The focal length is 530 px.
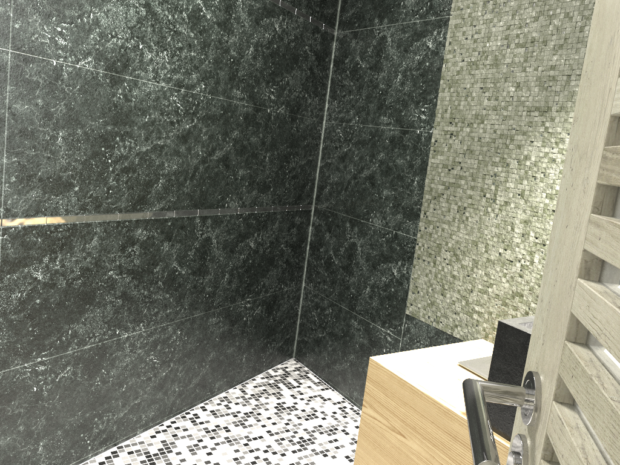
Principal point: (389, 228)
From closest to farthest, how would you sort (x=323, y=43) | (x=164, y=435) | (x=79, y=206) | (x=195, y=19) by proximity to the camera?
(x=79, y=206)
(x=195, y=19)
(x=164, y=435)
(x=323, y=43)

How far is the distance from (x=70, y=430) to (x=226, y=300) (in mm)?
949

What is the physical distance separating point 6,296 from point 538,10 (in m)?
2.28

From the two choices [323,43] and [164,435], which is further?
[323,43]

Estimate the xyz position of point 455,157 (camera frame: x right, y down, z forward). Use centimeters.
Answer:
(32, -34, 254)

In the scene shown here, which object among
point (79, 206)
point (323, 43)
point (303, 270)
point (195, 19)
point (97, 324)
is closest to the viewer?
point (79, 206)

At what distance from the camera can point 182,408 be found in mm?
2746

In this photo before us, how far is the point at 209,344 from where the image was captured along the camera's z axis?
2.84m

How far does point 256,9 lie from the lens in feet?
8.78

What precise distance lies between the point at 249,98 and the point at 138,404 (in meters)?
1.59

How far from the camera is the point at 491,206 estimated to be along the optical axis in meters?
2.35

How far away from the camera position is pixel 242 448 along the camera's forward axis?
2528 mm

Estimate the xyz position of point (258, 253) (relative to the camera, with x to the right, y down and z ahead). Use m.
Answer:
(-0.76, 0.15, 3.08)

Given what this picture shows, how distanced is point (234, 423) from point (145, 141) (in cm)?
148

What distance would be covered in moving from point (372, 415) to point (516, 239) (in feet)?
3.06

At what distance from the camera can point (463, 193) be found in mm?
2490

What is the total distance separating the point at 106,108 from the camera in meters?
2.03

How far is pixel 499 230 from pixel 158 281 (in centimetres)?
157

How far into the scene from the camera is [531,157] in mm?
2203

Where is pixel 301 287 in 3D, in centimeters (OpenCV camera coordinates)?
(-59, 40, 359)

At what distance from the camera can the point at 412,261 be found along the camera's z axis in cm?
276

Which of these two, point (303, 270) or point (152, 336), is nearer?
point (152, 336)
